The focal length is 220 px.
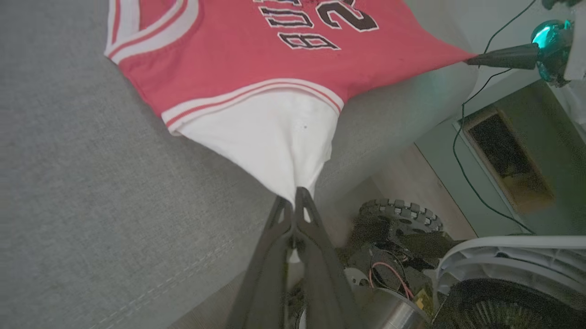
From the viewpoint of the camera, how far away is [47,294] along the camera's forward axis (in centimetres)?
12.5

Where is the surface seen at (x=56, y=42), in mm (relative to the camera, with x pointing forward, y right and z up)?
(149, -169, 95)

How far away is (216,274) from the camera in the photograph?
7.03 inches

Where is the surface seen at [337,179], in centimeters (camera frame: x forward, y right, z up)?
(25.6, 5.1, -0.6)

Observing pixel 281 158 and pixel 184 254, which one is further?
pixel 184 254

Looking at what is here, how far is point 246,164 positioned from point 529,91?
0.955 meters

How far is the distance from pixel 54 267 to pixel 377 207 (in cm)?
54.8

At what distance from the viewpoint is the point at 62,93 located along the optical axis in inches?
5.67

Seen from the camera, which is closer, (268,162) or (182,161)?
(268,162)

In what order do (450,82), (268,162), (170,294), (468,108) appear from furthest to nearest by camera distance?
(468,108) > (450,82) > (170,294) > (268,162)

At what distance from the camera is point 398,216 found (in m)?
0.515

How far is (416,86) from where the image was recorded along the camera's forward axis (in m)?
0.357

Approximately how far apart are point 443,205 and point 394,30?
79.5cm

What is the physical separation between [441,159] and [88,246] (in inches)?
40.45

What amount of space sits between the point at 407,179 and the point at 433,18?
1.750 ft

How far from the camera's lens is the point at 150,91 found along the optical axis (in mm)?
162

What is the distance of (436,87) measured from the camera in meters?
0.393

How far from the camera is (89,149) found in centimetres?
14.6

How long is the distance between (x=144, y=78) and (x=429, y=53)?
0.328 metres

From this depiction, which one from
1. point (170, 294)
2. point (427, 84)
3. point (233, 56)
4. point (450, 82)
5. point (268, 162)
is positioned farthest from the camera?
point (450, 82)

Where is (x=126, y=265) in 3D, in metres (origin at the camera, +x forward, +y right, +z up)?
(0.147, -0.113, -0.062)

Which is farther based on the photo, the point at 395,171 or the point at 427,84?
the point at 395,171

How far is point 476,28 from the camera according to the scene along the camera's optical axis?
2.125 ft
